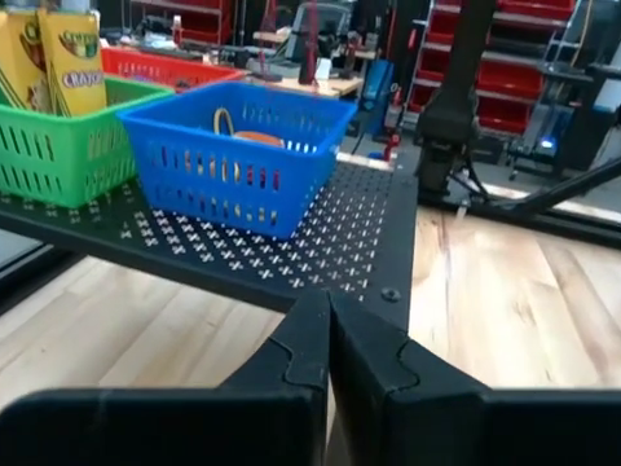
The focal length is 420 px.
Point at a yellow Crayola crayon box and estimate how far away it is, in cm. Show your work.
Location: (69, 27)
Endpoints: (48, 63), (100, 56)
Apparent size = √((100 - 48)² + (63 - 56)²) = 52 px
Actual size ≈ 3.1 cm
Distance = focal length × actual size / apparent size = 420 × 3.1 / 52 = 25.0 cm
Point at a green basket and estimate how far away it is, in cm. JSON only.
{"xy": [51, 159], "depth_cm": 21.9}
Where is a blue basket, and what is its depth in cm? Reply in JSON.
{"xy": [241, 183], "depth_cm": 22.1}
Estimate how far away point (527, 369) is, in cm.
37.0
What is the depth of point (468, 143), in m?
0.615
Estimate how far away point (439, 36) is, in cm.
366.0
